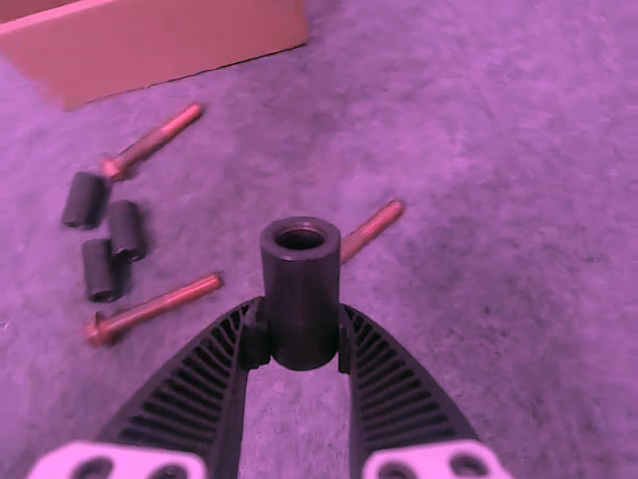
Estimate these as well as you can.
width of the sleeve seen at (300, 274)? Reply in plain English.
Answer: The breadth of the sleeve seen at (300, 274) is about 1.9 cm.
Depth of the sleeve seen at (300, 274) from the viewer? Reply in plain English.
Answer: From the lens, the sleeve seen at (300, 274) is about 10.7 cm away.
